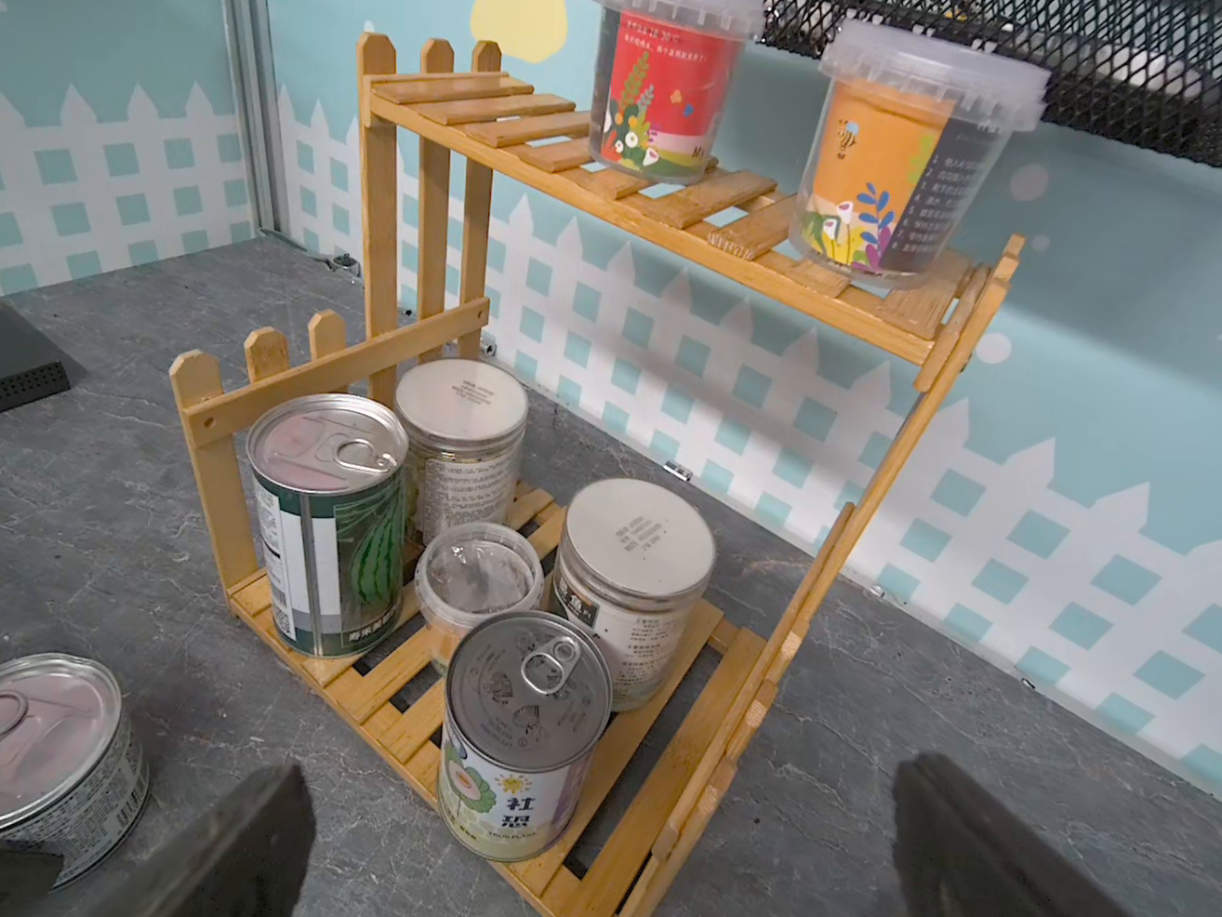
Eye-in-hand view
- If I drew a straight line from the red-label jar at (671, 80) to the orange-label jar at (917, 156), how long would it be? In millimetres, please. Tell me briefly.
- The distance is about 100 millimeters.
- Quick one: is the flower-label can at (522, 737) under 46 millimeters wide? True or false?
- False.
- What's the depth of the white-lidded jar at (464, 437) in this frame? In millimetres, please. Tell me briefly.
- The depth is 377 millimeters.
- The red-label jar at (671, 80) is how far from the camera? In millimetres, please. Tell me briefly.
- It's about 244 millimeters away.
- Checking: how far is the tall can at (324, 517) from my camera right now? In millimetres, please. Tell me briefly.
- Roughly 297 millimeters from the viewpoint.
